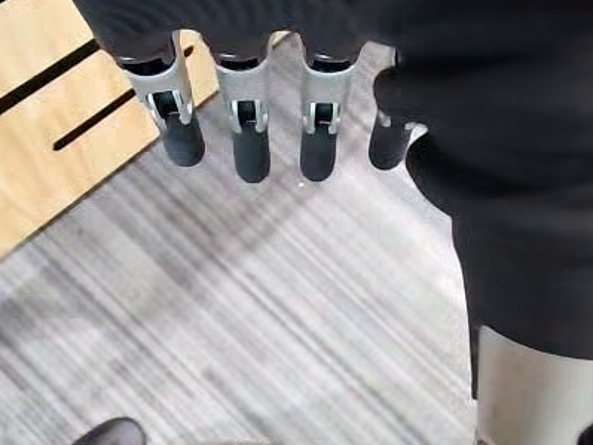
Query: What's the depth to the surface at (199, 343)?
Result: 0.574 meters
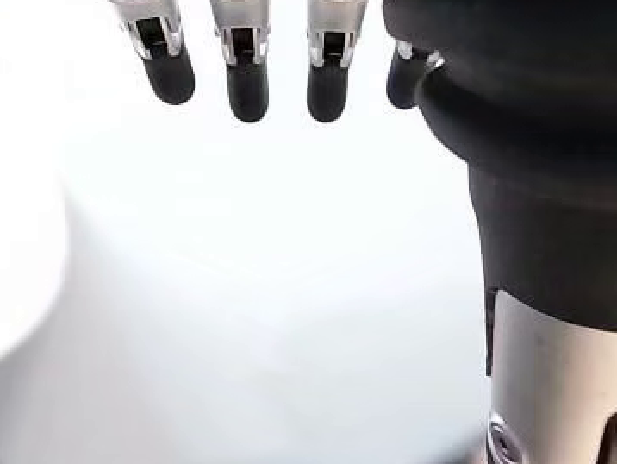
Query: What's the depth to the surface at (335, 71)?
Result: 0.181 meters
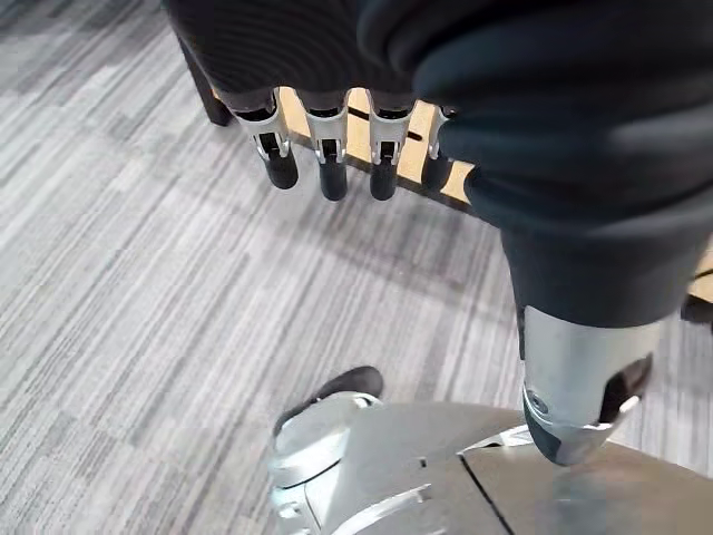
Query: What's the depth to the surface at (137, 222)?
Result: 0.637 meters
